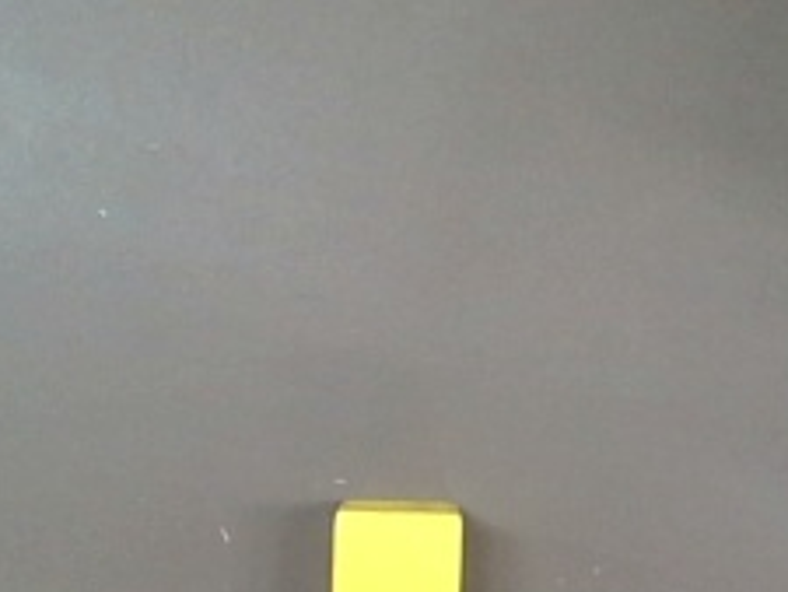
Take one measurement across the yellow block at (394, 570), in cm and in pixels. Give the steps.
Real span ≈ 4.9 cm
Edge pixels: (334, 570), (460, 570)
Span in the image = 460 - 334 = 126 px
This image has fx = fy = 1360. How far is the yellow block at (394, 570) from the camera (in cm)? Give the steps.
Distance from the camera = focal length × real span / span in the image = 1360 × 4.9 / 126 = 52.9 cm
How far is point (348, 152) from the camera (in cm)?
56.4
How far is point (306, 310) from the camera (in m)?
0.570
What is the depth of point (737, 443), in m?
0.576
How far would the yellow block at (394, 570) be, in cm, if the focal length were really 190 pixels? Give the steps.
Distance from the camera = focal length × real span / span in the image = 190 × 4.9 / 126 = 7.4 cm
